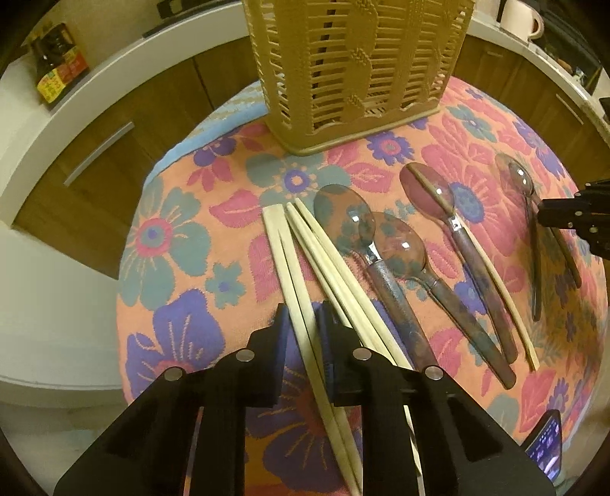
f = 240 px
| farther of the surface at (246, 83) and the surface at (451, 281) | the surface at (246, 83) |
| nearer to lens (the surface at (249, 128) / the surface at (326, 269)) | the surface at (326, 269) |
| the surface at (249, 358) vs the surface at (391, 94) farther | the surface at (391, 94) |
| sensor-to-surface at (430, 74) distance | 13.6 centimetres |
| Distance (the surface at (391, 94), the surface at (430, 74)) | 5.1 centimetres |
